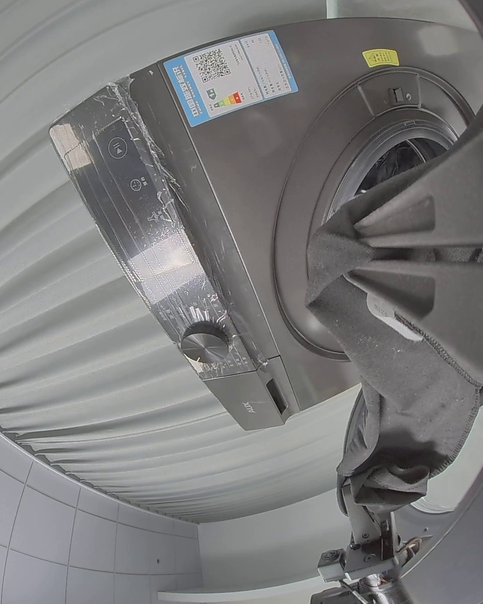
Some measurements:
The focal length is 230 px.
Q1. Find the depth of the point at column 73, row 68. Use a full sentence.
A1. The estimated depth of the point at column 73, row 68 from the camera is 14.6 inches.

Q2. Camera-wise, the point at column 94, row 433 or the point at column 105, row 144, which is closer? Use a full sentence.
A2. In the depth comparison of the point at column 94, row 433 and the point at column 105, row 144, the closer one is the point at column 105, row 144.

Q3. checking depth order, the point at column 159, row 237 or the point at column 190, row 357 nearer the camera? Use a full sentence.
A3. Between the point at column 159, row 237 and the point at column 190, row 357, the one closer to the camera is the point at column 159, row 237.

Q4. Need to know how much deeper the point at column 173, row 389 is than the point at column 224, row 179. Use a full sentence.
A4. The depth gap between the point at column 224, row 179 and the farther point at column 173, row 389 is 36.1 inches.

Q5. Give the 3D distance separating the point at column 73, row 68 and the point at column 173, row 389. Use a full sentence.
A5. In the real scene, the point at column 73, row 68 and the point at column 173, row 389 are separated by 53.7 inches, point to point.

